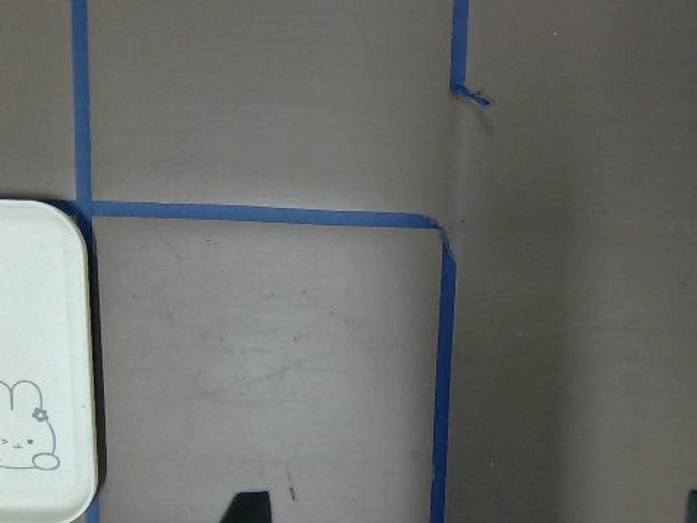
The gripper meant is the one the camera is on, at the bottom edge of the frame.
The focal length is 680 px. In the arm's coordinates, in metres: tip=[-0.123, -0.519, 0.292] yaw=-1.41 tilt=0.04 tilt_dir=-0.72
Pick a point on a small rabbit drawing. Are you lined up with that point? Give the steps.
Small rabbit drawing: at (13, 432)
Spot straight below the gripper: (442, 305)
Gap right in the image ≈ -0.295 m
Gap up in the image ≈ -0.081 m
Image right, in the arm's axes = (cos(yaw), sin(yaw)) = (cos(-1.41), sin(-1.41)) = (0.160, -0.987)
Image up, in the arm's axes = (-sin(yaw), cos(yaw)) = (0.987, 0.160)
Move = gap right · image right + gap up · image up = -0.295 · (0.160, -0.987) + (-0.081) · (0.987, 0.160) = (-0.127, 0.278) m
Goal = tip + move = (-0.123, -0.519) + (-0.127, 0.278) = (-0.250, -0.241) m
Length of the move = √((-0.127)² + 0.278²) = 0.306 m
Lined up (within 0.02 m)? 0.306 ≥ 0.02, so no
